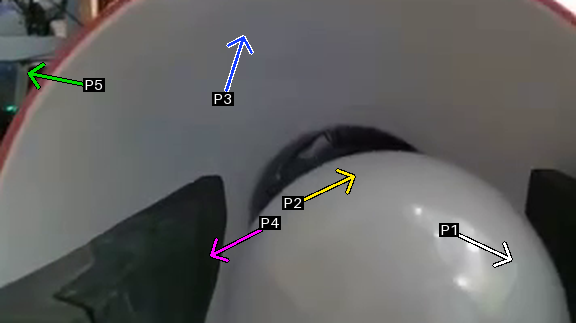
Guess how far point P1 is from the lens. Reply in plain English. I'd estimate 7.6 centimeters.
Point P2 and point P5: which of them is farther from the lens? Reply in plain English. point P5
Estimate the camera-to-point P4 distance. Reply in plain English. The camera is 9.8 centimeters from point P4.
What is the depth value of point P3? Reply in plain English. It's about 9.9 centimeters away.
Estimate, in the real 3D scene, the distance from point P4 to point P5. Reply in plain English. About 223.5 centimeters, straight-line.
